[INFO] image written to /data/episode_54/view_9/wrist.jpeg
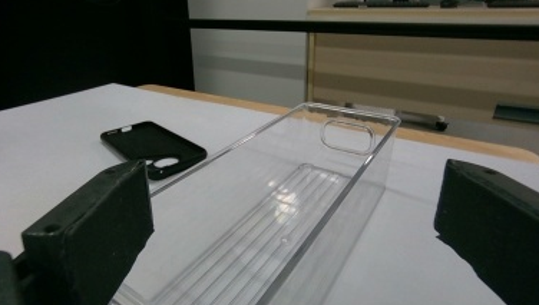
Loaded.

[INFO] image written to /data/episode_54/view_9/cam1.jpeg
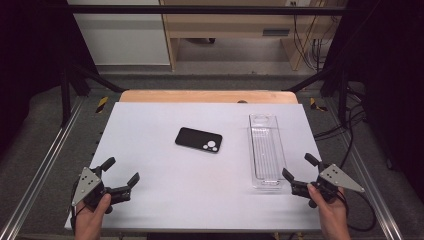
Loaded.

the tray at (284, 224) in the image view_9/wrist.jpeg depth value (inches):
10.3
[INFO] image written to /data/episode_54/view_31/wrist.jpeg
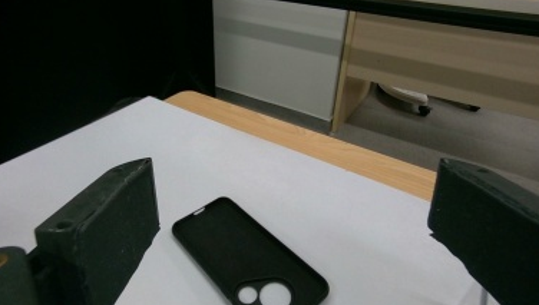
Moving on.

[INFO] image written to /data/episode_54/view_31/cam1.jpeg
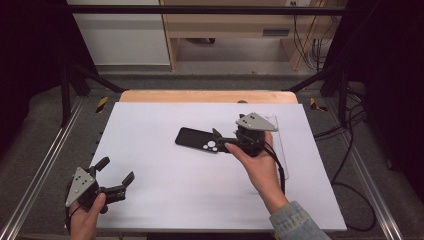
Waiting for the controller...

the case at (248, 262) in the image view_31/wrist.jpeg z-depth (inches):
12.3
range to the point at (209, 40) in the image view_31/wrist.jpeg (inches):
58.2
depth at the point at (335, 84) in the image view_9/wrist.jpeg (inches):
61.2
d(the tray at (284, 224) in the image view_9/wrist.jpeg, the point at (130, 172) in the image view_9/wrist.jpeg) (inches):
7.7
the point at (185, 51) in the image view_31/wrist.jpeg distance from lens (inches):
59.5
